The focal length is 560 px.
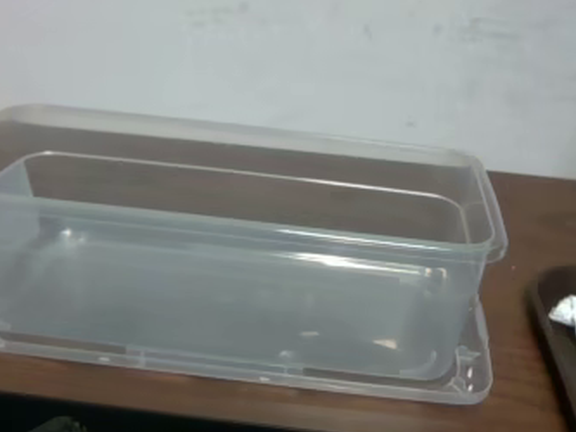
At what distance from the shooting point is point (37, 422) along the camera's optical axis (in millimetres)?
259

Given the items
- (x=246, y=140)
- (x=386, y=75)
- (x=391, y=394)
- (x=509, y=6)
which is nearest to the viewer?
(x=391, y=394)

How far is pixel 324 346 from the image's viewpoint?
0.32m

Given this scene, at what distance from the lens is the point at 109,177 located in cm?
42.4

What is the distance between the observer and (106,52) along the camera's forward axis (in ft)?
2.01

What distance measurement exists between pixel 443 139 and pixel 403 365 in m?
0.34

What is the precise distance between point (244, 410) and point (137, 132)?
0.21 meters

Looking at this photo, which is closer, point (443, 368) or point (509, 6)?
point (443, 368)

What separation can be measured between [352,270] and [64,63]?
468 millimetres

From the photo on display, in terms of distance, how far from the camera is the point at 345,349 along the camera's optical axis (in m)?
0.32

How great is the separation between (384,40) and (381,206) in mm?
243

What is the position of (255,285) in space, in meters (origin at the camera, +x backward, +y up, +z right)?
(-0.306, -0.038, -0.017)

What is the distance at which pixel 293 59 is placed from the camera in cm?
58.4

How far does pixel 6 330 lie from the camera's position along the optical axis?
1.151 ft

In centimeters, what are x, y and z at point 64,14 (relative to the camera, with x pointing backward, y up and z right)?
(-60.1, 20.2, -22.2)

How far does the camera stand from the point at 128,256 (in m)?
0.31

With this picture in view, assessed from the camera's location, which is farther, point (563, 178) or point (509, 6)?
point (563, 178)

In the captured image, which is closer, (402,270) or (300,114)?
(402,270)

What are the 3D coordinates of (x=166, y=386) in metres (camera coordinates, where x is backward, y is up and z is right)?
(-0.322, -0.097, -0.068)

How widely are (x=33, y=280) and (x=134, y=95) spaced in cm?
34.2

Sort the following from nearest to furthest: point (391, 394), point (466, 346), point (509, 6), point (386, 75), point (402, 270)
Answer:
point (402, 270), point (391, 394), point (466, 346), point (509, 6), point (386, 75)

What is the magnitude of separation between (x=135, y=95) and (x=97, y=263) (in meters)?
0.35

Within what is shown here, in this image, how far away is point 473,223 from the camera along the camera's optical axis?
315 millimetres
